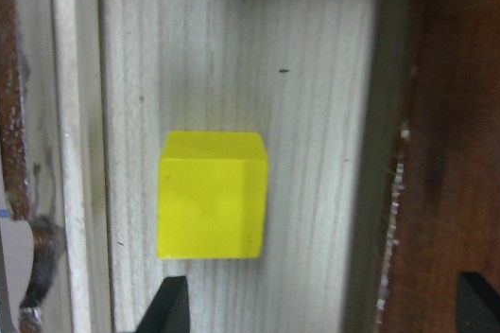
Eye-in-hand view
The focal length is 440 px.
> The small bright yellow cube: how do the jaws need to move on all three axes to get there? Tell me briefly.
Estimate: 1.8 inches left, 1.3 inches up and 1.5 inches forward.
